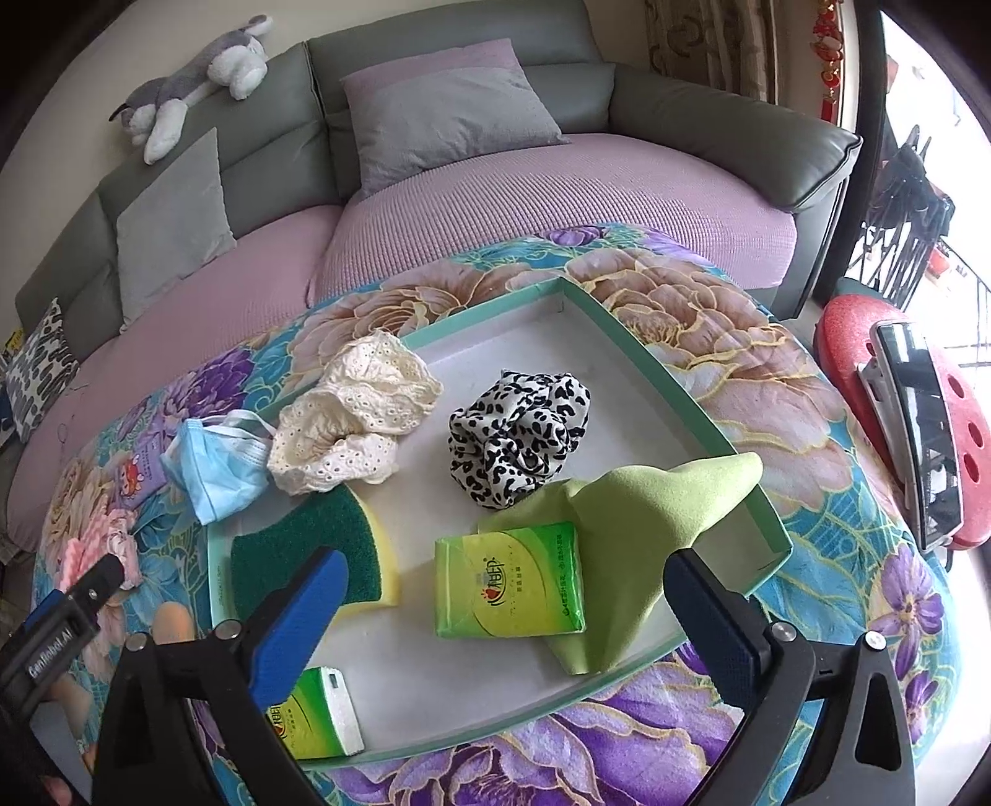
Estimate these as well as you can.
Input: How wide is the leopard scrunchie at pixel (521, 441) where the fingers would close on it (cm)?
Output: 5.4 cm
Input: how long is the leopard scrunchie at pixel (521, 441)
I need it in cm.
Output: 8.4 cm
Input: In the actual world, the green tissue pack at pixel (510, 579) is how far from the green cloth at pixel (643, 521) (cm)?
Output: 5.9 cm
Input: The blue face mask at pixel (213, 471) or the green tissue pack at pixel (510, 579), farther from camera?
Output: the blue face mask
